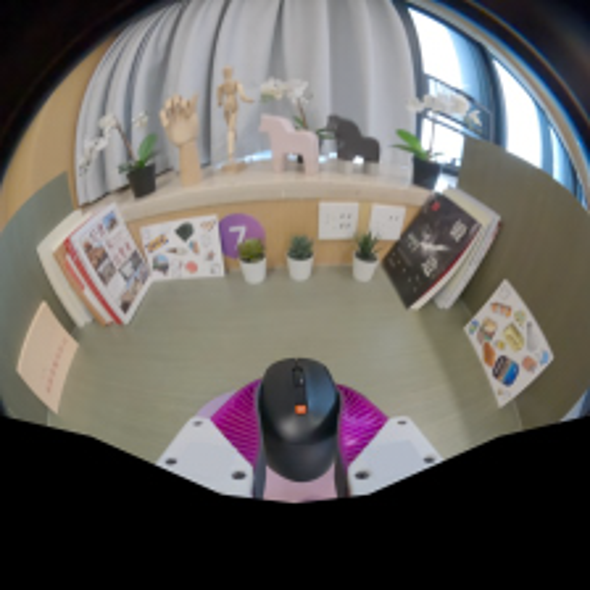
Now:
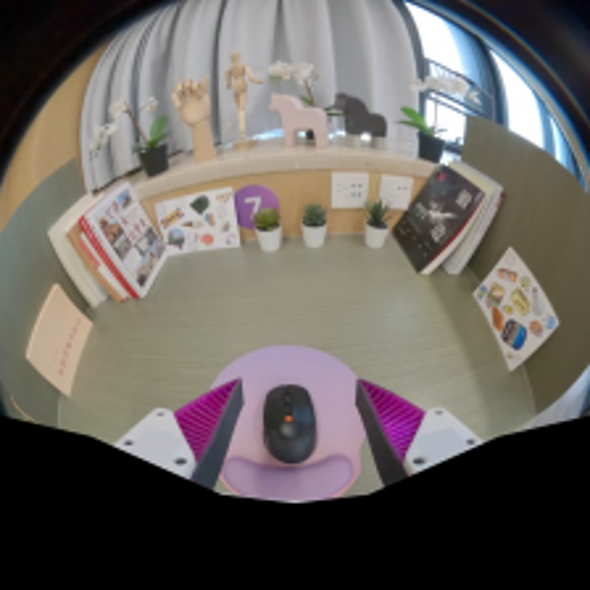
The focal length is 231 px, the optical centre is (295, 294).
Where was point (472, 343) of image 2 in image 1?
[461, 382]
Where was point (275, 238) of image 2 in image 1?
[259, 269]
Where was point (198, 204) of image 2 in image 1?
[183, 230]
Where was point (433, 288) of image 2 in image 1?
[422, 324]
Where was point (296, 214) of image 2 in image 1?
[281, 245]
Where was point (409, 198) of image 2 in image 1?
[401, 228]
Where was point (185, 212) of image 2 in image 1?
[170, 238]
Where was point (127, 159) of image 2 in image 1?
[118, 175]
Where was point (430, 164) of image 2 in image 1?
[424, 192]
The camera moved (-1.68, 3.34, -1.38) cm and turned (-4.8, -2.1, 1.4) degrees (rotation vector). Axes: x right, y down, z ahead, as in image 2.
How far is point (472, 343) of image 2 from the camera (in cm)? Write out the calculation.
Match in image 1: (461, 382)
Lens distortion: too large to triangulate
Depth by eye ~ 32.9 cm
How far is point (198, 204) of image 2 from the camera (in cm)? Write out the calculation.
Match in image 1: (183, 230)
Lens distortion: too large to triangulate
Depth by eye ~ 48.6 cm
